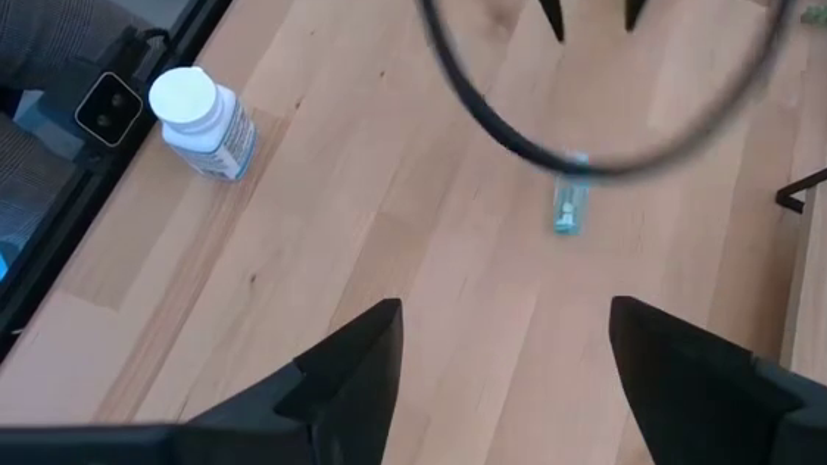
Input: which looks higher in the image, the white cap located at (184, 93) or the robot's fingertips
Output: The white cap located at (184, 93).
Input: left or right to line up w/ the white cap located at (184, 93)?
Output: Left.
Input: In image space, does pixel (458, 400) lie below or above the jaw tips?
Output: Below.
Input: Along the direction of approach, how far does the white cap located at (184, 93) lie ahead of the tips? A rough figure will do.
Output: 9 in.
